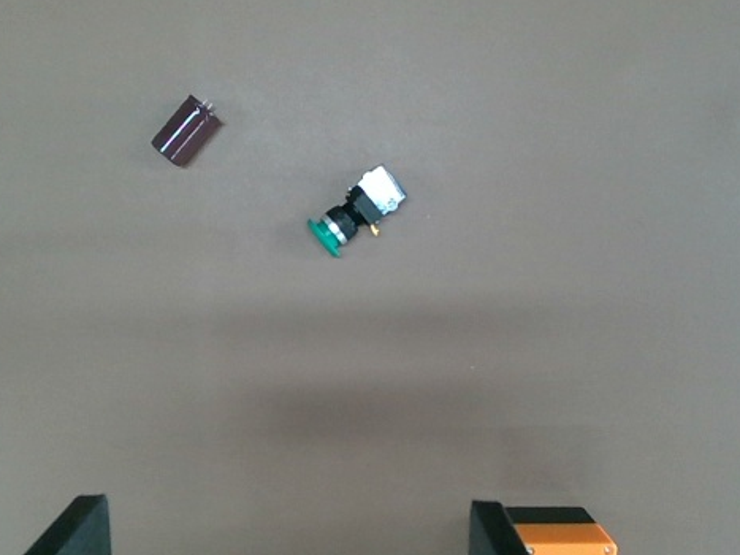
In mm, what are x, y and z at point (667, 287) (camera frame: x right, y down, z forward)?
(253, 9, 534)

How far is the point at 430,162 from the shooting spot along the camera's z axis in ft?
1.68

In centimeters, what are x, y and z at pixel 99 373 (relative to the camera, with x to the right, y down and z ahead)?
(-23.7, 8.4, 52.0)

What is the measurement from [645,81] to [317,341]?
34.5 cm

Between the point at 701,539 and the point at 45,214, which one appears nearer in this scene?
the point at 45,214

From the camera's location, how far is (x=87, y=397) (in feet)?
1.71

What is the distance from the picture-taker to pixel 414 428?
1.768 feet

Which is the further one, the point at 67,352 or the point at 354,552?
the point at 354,552

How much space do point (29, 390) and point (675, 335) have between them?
56.5cm

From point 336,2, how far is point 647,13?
0.819ft

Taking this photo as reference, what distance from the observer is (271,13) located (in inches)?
19.34

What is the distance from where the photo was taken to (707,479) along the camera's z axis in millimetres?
557

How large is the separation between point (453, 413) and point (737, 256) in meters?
0.27

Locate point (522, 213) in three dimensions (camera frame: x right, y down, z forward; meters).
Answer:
(0.126, -0.053, 0.521)

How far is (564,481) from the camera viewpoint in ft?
1.81

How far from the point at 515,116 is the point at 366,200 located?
143 millimetres

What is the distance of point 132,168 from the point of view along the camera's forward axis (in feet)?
1.64

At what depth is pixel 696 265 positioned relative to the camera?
0.53 metres

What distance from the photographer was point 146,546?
1.772 feet

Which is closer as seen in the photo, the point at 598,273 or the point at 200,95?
the point at 200,95

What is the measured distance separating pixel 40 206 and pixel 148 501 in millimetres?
275
